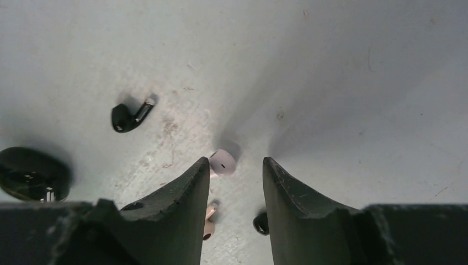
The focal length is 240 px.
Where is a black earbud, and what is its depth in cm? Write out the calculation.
Location: (129, 117)
Opposite edges: (111, 120), (149, 112)
Apparent size = √((149 − 111)² + (120 − 112)²) = 39 px
Real size ≈ 2.4 cm
Depth = focal length × real size / apparent size = 240 × 2.4 / 39 = 14.8 cm
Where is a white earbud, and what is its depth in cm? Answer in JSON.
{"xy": [222, 162], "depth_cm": 15.7}
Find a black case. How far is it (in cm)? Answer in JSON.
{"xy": [33, 174], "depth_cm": 17.1}
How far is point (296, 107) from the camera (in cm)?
13.4
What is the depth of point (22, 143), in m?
0.186
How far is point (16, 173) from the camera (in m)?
0.170
